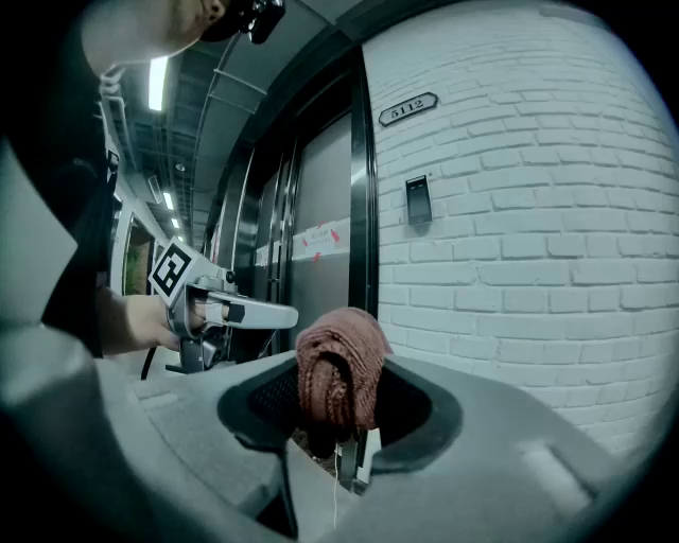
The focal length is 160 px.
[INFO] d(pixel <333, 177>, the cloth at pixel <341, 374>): 1.142 metres
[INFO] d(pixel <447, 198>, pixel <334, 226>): 0.653 metres
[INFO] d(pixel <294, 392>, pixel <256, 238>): 2.175 metres
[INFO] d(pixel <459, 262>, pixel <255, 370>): 0.481 metres
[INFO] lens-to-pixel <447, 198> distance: 0.397 metres
